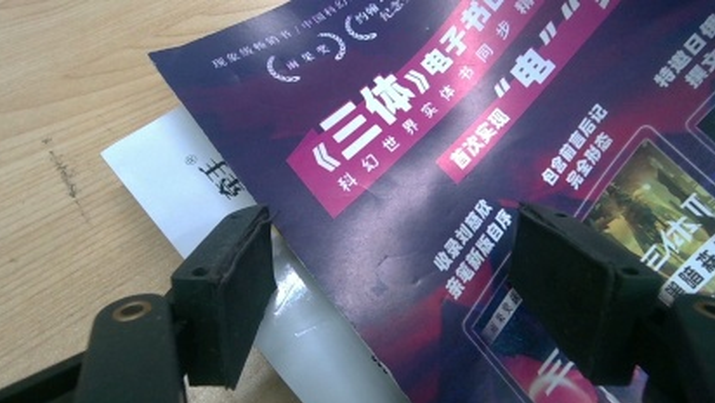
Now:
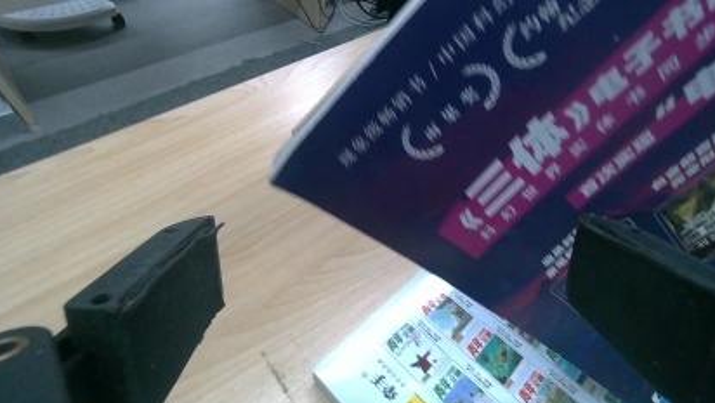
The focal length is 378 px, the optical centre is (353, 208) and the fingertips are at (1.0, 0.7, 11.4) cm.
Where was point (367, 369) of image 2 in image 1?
[195, 153]
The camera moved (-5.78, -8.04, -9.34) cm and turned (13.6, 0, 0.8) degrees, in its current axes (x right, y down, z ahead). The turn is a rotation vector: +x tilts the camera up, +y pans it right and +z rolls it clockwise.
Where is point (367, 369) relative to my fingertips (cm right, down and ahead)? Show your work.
Same point in image 1: (195, 153)
Lens distortion: small
Corrected for the turn = (195, 153) rotated by (-13.6, 0, -0.8) degrees = (196, 245)
Parallax in x = 196 - 367 = -171 px
Pixels from centre = 196 - 353 = -157 px
Depth = (focal length * move right - pixels from centre * move ahead) / parallax = (378 * (-5.78) - (-157) * (-9.34)) / (-171) = (-2184.84 - 1466.38) / (-171) = -3651.22 / (-171) = 21.4 cm
Right of the camera = (x - centre x) * depth / focal length = (367 - 353) * 21.4 / 378 = 0.8 cm
Down from the camera = (y - centre y) * depth / focal length = (369 - 208) * 21.4 / 378 = 9.1 cm
Offset = (right, down, depth) - fingertips = (0.8, 9.1, 21.4) - (1.0, 0.7, 11.4) = (-0.2, 8.4, 10.0) cm
Would closing now pinch that exact spot? no
